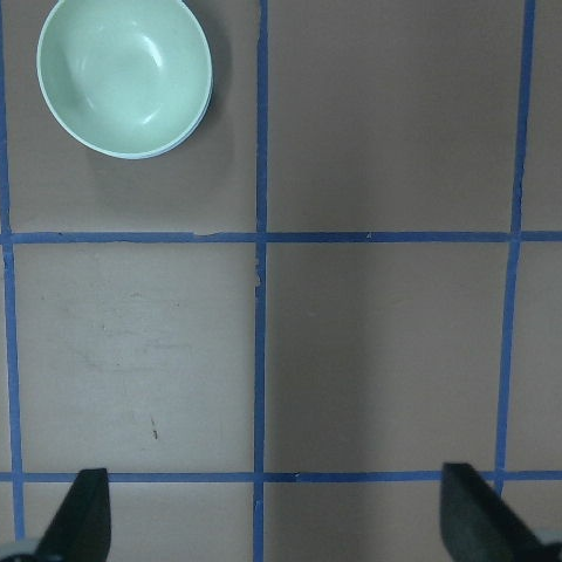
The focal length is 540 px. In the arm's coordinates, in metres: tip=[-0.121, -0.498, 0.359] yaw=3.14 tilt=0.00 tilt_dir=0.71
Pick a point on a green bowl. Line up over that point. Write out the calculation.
Green bowl: at (123, 64)
Where the gripper would land: (243, 301)
Error right in the picture: about -0.106 m
Error up in the picture: about 0.217 m
Picture right, in the arm's axes = (cos(yaw), sin(yaw)) = (cos(3.14), sin(3.14)) = (-1.000, 0.002)
Picture up, in the arm's axes = (-sin(yaw), cos(yaw)) = (-0.002, -1.000)
Move = error right * picture right + error up * picture up = -0.106 * (-1.000, 0.002) + 0.217 * (-0.002, -1.000) = (0.106, -0.217) m
New position = tip + move = (-0.121, -0.498) + (0.106, -0.217) = (-0.015, -0.715) m
Distance to move = sqrt(0.106^2 + (-0.217)^2) = 0.242 m
Lined up before the move (within 0.02 m)? 0.242 >= 0.02, so no
